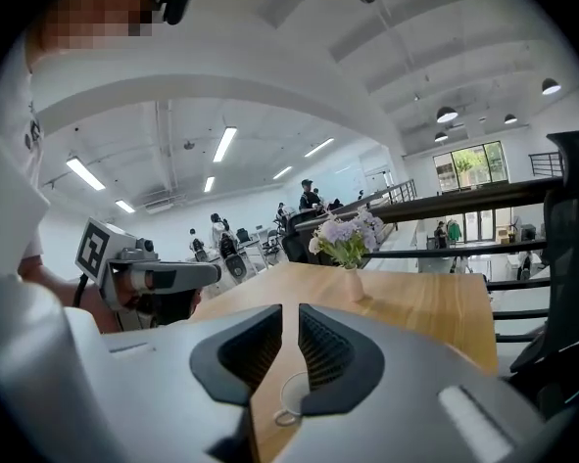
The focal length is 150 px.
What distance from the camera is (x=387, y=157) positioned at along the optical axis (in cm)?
392.7

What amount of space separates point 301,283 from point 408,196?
17.776ft

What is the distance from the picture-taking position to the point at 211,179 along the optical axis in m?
4.203

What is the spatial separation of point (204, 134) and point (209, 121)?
0.449 metres

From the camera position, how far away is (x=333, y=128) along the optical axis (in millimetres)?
4494

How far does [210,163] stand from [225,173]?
865 millimetres

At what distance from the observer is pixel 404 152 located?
15.410 feet

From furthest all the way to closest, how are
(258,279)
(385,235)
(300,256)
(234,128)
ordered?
(385,235), (234,128), (300,256), (258,279)

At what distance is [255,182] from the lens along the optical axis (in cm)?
556.4

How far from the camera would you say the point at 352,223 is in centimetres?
37.5

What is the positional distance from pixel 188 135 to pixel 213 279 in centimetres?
409.8

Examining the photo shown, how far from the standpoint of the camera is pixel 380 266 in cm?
175.1

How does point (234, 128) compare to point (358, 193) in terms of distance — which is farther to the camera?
point (358, 193)

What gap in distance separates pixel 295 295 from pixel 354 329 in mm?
645

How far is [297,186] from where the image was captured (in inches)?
226.96

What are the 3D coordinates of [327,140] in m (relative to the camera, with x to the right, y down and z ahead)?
(1.148, -2.786, 4.021)

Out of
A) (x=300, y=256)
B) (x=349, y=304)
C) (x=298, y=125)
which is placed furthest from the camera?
(x=298, y=125)

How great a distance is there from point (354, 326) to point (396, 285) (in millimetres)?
547

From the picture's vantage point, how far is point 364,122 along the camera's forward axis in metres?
2.129

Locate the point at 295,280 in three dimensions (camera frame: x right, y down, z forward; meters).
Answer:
(0.033, 0.280, 0.816)

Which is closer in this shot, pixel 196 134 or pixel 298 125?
pixel 196 134

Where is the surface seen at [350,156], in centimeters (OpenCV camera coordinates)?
(215.1, -270.6, 472.1)

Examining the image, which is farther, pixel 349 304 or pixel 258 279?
pixel 258 279
